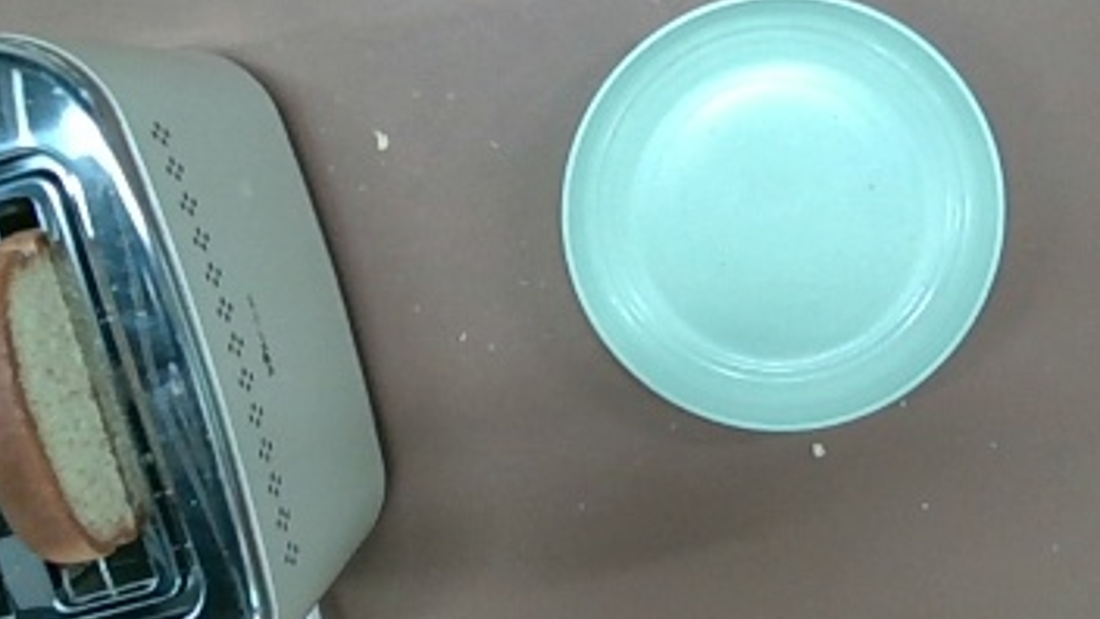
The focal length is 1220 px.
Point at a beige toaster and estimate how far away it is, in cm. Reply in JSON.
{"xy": [264, 348], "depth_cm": 46.0}
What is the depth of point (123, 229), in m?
0.40
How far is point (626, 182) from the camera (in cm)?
56.3
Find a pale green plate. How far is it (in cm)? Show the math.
Location: (782, 211)
Opposite edges: (627, 368), (941, 54)
Size in pixels = sqrt((941 - 627)^2 + (368 - 54)^2) = 444 px
True size ≈ 20.1 cm
Distance from the camera = focal length * true size / size in pixels = 1220 * 20.1 / 444 = 55.2 cm
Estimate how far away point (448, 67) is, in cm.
57.1
